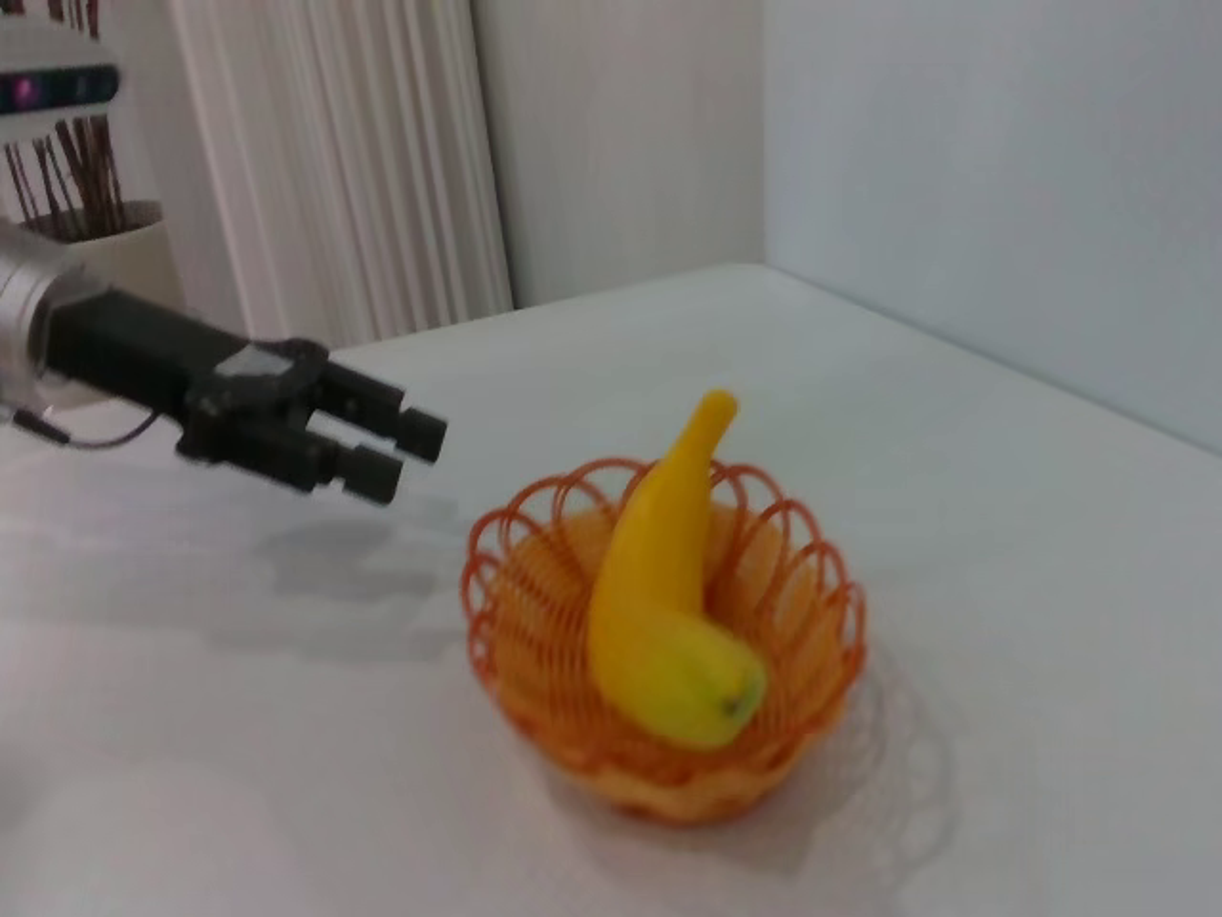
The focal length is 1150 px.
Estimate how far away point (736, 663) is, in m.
0.29
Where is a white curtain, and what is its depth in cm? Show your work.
Pixel: (346, 155)
Edges: (211, 180), (485, 140)
Size in pixels = sqrt((485 - 211)^2 + (180 - 140)^2) = 277 px
True size ≈ 31.8 cm
Distance = focal length * true size / size in pixels = 1150 * 31.8 / 277 = 132.0 cm
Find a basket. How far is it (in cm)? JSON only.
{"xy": [520, 633], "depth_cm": 38.9}
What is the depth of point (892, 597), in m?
0.43
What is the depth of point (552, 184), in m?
1.23
